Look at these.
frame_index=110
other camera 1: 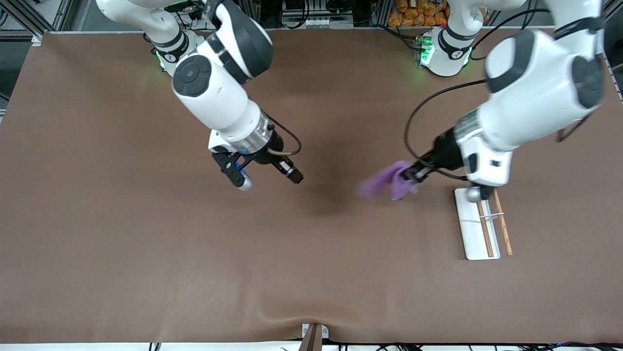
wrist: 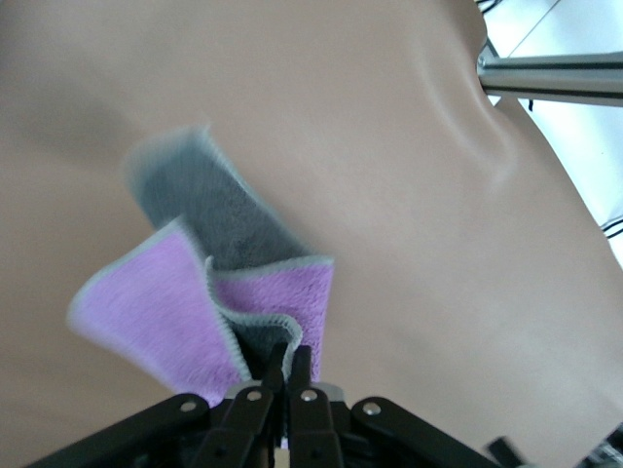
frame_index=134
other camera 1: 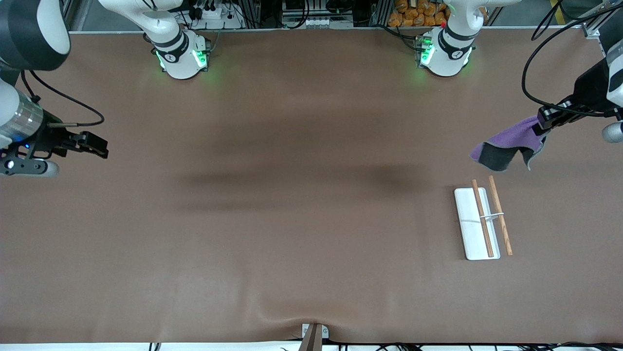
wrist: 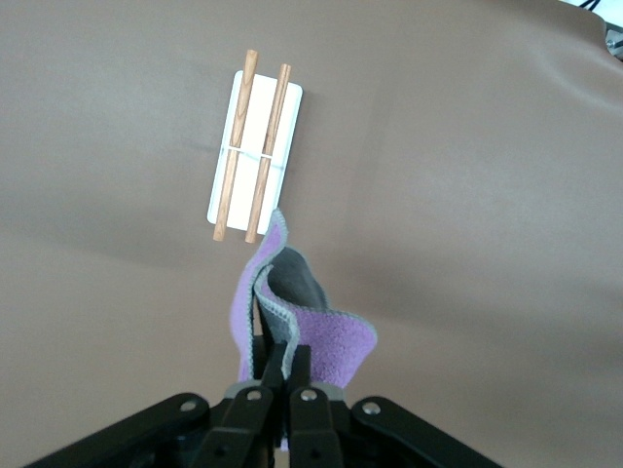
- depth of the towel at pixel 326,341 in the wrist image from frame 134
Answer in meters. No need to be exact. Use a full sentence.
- The camera is separated from the towel at pixel 326,341 in the wrist image from frame 134 by 0.18m.
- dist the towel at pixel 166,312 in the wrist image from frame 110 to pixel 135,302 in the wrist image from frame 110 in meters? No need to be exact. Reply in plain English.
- Straight-line distance, the towel at pixel 166,312 in the wrist image from frame 110 to pixel 135,302 in the wrist image from frame 110: 0.02m.
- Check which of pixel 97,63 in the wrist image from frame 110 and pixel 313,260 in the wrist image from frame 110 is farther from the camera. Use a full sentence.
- Ranking pixel 97,63 in the wrist image from frame 110 and pixel 313,260 in the wrist image from frame 110 by depth, the farther comes out as pixel 97,63 in the wrist image from frame 110.
